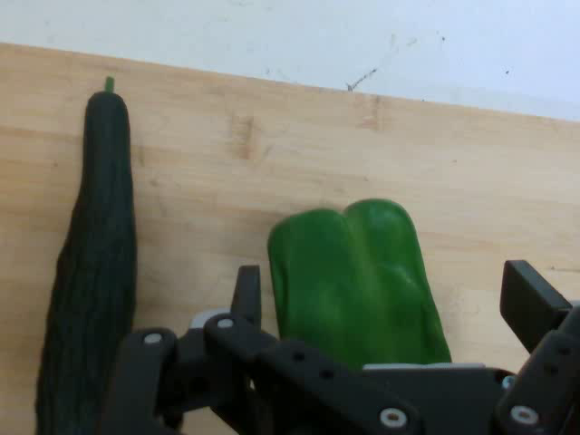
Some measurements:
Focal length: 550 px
[request] Could you work out the distance between the wooden cutting board seen at (273, 172) and the green bell pepper seen at (358, 281), in metres? No need to be exact. Format: JSON
[reply] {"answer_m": 0.09}
[request] What's the z-distance of the green bell pepper seen at (358, 281) from the camera, in metres? No need to be exact. Format: JSON
[reply] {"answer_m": 0.21}
[request] Would the long dark green cucumber seen at (91, 271) be more than 0.1 m from the camera in this shot? Format: JSON
[reply] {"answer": true}
[request] What's the distance to the wooden cutting board seen at (273, 172) from the camera position, in metres? No need to be exact. Format: JSON
[reply] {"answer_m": 0.27}
[request] Using depth, how far is the surface at (333, 204) from the long dark green cucumber seen at (91, 271), in metres? No need to be exact. Format: JSON
[reply] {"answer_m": 0.12}
[request] Tell me which of the surface at (333, 204) and the surface at (92, 341) is more distant from the lens. Format: JSON
[reply] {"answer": "surface at (333, 204)"}
